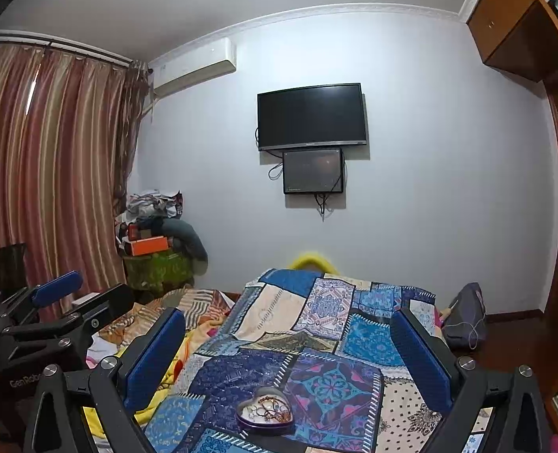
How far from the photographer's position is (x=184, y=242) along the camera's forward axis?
5.885ft

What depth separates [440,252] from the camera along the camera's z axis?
1392 millimetres

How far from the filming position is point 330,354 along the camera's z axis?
525 mm

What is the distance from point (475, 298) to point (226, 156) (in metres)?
2.08

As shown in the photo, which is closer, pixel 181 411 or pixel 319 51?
pixel 181 411

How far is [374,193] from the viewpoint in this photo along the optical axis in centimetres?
150.0

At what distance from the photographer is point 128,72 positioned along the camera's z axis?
176.2 centimetres

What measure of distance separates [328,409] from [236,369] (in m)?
0.22

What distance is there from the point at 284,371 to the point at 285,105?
5.150 feet

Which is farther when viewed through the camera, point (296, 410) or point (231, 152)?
point (231, 152)

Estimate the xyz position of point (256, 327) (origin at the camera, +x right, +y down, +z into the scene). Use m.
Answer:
(-0.074, 0.329, 0.746)

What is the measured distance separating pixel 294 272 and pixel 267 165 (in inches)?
36.97

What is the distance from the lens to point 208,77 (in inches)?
70.28

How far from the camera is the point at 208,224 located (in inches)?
75.83

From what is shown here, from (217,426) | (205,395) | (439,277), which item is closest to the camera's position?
(217,426)

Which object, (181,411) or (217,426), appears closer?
(217,426)

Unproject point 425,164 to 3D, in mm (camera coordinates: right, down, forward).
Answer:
(951, -422, 1359)

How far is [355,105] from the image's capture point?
139.2cm

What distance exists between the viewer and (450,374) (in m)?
0.06

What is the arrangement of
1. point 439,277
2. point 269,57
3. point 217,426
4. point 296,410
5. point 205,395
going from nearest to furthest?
point 217,426
point 296,410
point 205,395
point 439,277
point 269,57

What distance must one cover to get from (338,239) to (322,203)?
0.27 m

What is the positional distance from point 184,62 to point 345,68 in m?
1.38

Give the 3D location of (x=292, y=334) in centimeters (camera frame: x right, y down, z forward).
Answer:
(4.1, 32.8, 68.9)
